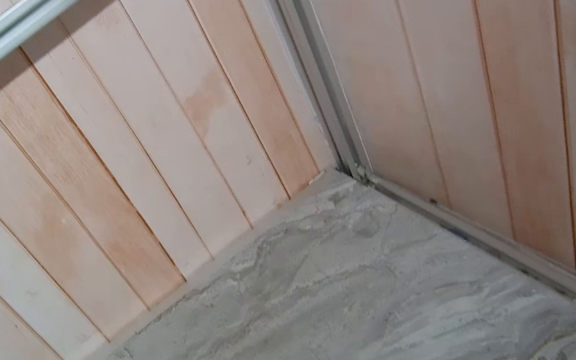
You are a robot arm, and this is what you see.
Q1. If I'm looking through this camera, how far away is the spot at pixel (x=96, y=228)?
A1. Close to 20.2 inches.

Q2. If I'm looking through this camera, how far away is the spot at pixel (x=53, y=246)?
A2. Close to 19.3 inches.

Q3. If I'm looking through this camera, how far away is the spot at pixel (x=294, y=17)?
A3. Close to 20.8 inches.

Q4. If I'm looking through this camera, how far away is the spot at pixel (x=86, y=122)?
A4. Close to 18.4 inches.

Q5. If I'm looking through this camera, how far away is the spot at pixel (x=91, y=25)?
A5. Close to 17.2 inches.

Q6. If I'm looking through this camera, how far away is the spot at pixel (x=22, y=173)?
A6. Close to 17.5 inches.

